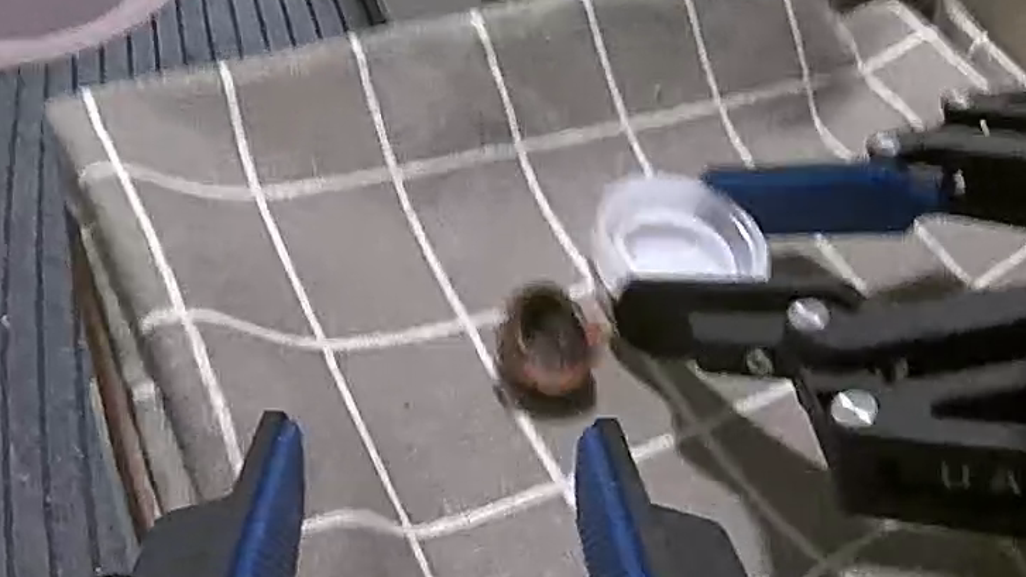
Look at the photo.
To place the dish at (x=661, y=234) at the shell, would a person move it down or up in the picture? -> down
Is the shell too wide to be grasped by fingers that can open only to 33 mm? -> no
